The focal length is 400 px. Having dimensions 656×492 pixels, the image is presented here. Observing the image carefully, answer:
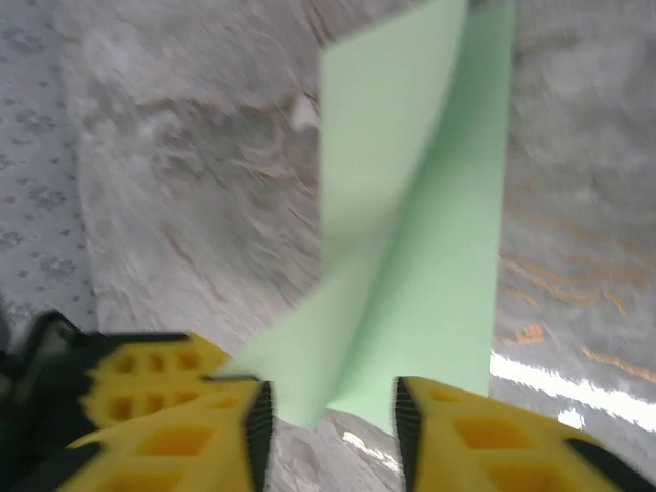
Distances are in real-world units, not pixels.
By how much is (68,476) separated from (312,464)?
23.5cm

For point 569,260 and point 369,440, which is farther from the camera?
point 369,440

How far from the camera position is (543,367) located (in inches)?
5.64

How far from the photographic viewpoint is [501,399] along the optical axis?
0.515 feet

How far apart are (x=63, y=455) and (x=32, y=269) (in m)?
0.711

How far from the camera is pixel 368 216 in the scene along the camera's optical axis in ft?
0.634

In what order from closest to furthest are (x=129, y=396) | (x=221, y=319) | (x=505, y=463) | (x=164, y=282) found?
(x=505, y=463) < (x=129, y=396) < (x=221, y=319) < (x=164, y=282)

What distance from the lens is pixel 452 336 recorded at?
0.169 metres

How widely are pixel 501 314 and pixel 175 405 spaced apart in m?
0.130

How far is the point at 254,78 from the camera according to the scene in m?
0.242

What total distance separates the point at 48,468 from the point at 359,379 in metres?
0.172

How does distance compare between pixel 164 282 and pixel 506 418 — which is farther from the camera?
pixel 164 282

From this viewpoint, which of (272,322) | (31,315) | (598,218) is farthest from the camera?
(31,315)

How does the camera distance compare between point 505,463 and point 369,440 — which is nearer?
point 505,463

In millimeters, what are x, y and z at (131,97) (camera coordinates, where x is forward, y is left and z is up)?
(390, 194, 146)

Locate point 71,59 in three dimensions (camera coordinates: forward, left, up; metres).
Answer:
(0.526, 0.343, 0.248)

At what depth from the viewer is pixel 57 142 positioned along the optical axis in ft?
2.068

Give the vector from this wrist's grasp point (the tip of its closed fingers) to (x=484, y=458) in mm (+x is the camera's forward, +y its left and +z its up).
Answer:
(-36, -21, 5)

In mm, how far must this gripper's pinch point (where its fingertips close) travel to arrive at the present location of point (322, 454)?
183

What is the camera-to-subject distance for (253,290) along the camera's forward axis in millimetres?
279

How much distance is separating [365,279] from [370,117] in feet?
0.254

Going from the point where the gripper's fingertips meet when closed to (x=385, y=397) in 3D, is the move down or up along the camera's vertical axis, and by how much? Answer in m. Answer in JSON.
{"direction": "down", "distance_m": 0.041}

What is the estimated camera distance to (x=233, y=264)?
0.966ft

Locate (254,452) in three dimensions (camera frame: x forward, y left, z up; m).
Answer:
(0.084, 0.016, -0.043)

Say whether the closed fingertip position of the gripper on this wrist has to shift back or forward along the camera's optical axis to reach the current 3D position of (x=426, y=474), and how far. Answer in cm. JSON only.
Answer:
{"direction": "back", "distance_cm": 1.9}

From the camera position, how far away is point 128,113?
404mm

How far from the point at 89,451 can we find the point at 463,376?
0.144 meters
